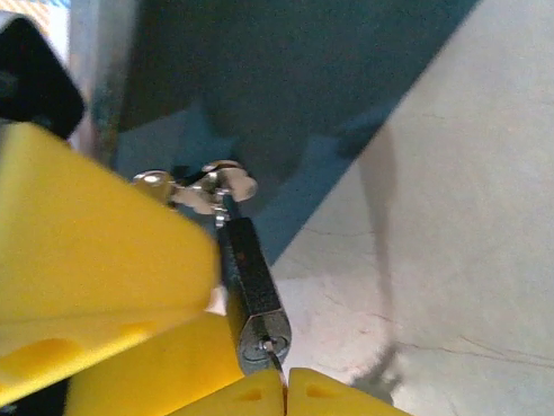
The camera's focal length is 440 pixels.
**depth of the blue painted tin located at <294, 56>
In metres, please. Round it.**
0.10m

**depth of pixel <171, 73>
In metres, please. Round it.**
0.09m

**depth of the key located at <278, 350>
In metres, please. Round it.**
0.10m

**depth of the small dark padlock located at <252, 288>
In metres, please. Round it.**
0.09m

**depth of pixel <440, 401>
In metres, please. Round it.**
0.11m

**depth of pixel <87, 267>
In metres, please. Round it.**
0.06m

